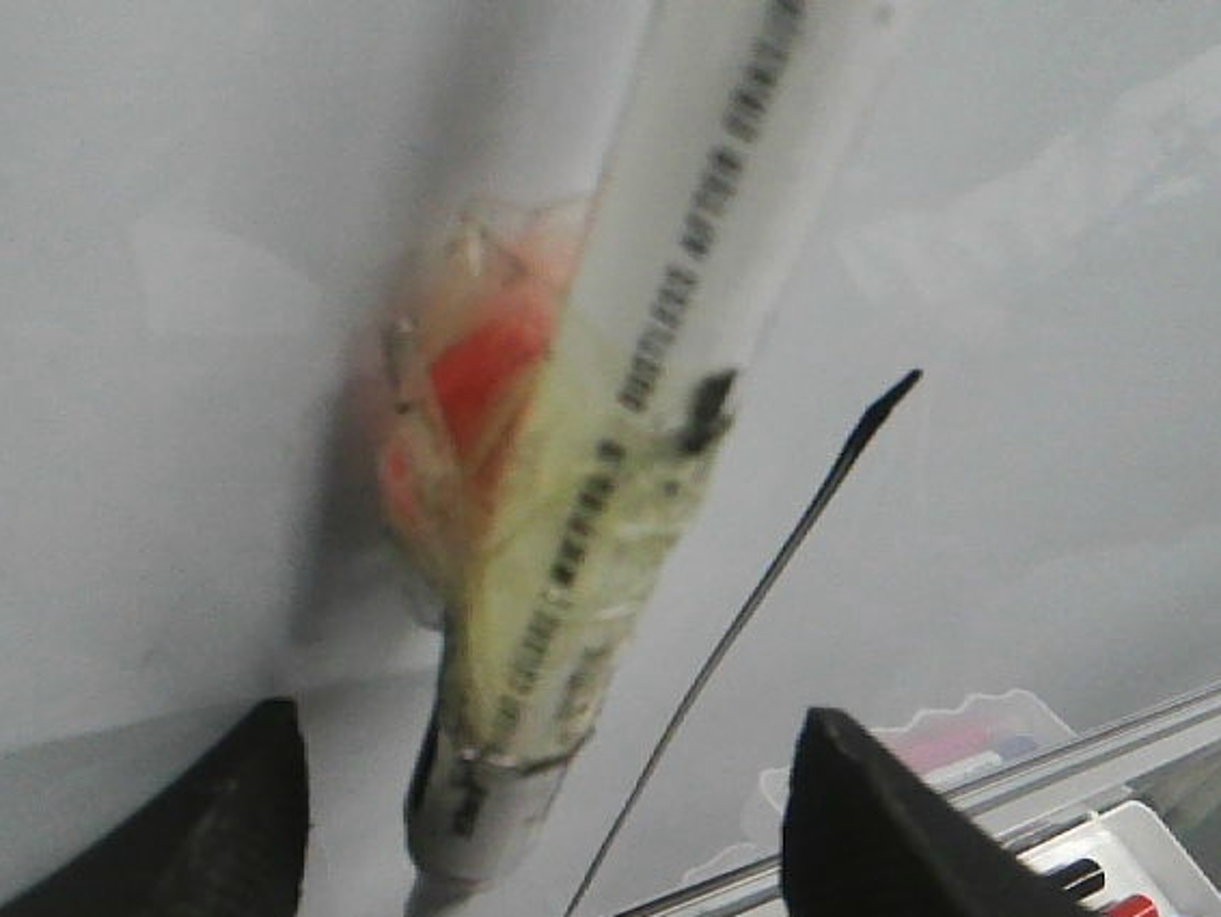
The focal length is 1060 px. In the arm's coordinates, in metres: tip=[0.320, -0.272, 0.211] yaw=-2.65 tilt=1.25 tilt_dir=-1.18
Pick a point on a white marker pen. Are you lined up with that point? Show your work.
White marker pen: pixel (602, 497)
Spot straight below the gripper: (547, 777)
Error right in the image ≈ -0.010 m (measured in the arm's xy plane; from this camera angle, the point appears right of the landing spot)
Error up in the image ≈ -0.002 m
Image right, in the arm's axes = (cos(yaw), sin(yaw)) = (cos(-2.65), sin(-2.65)) = (-0.882, -0.472)
Image up, in the arm's axes = (-sin(yaw), cos(yaw)) = (0.472, -0.882)
Move = error right × image right + error up × image up = -0.010 × (-0.882, -0.472) + (-0.002) × (0.472, -0.882) = (0.008, 0.006) m
New position = tip + move = (0.320, -0.272) + (0.008, 0.006) = (0.328, -0.266) m
Length of the move = √(0.008² + 0.006²) = 0.010 m
Lined up (within 0.02 m)? 0.010 < 0.02, so yes
